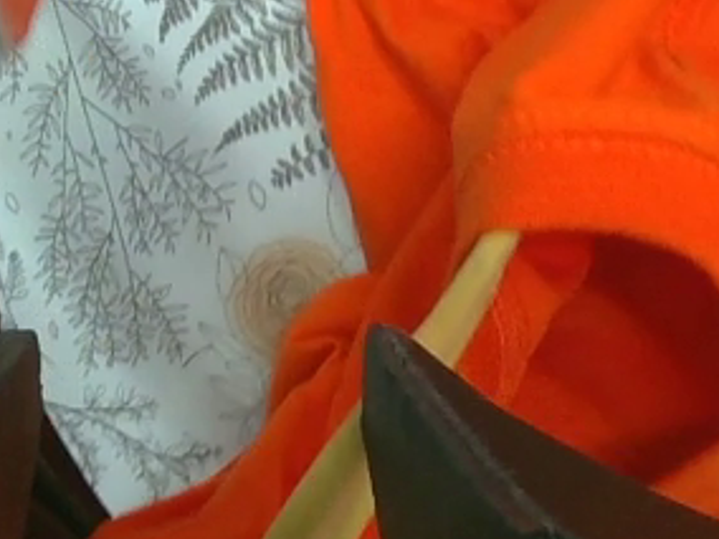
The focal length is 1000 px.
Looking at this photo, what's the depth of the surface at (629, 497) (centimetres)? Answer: The depth is 8.9 cm.
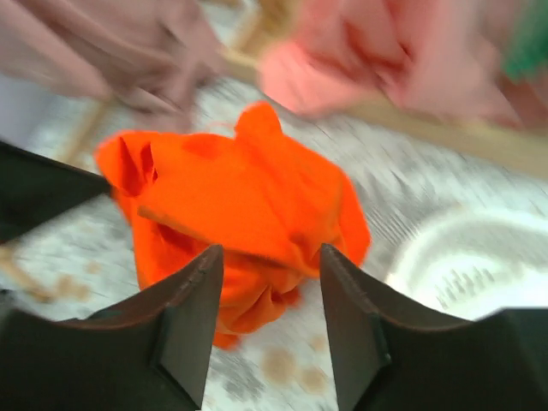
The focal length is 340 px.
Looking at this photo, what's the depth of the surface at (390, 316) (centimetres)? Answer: The depth is 7.3 cm.
